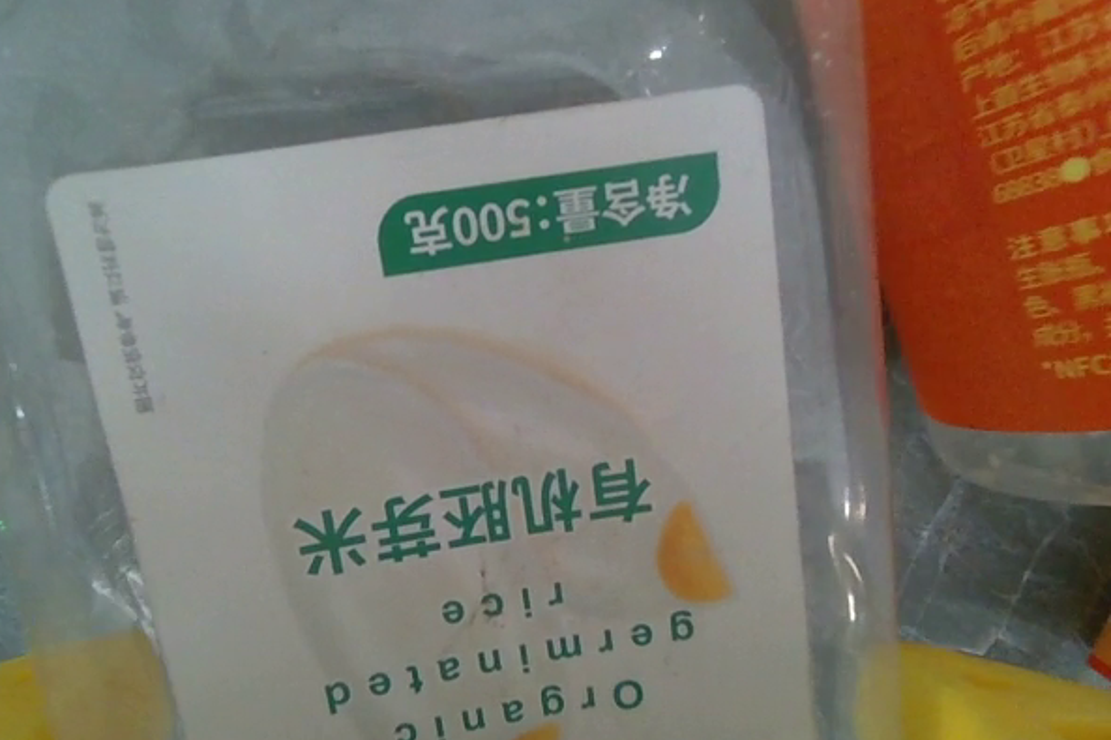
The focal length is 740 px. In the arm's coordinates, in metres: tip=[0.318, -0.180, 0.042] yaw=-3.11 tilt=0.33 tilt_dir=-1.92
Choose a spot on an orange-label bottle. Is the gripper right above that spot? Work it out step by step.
Orange-label bottle: pixel (988, 44)
Going straight down, the gripper lands at: (491, 584)
Error right in the picture ≈ 0.043 m
Error up in the picture ≈ 0.070 m
Picture right, in the arm's axes = (cos(yaw), sin(yaw)) = (cos(-3.11), sin(-3.11)) = (-1.000, -0.032)
Picture up, in the arm's axes = (-sin(yaw), cos(yaw)) = (0.032, -1.000)
Move = error right × picture right + error up × picture up = 0.043 × (-1.000, -0.032) + 0.070 × (0.032, -1.000) = (-0.041, -0.071) m
New position = tip + move = (0.318, -0.180) + (-0.041, -0.071) = (0.277, -0.251) m
Length of the move = √((-0.041)² + (-0.071)²) = 0.082 m
Lined up (within 0.02 m)? 0.082 ≥ 0.02, so no
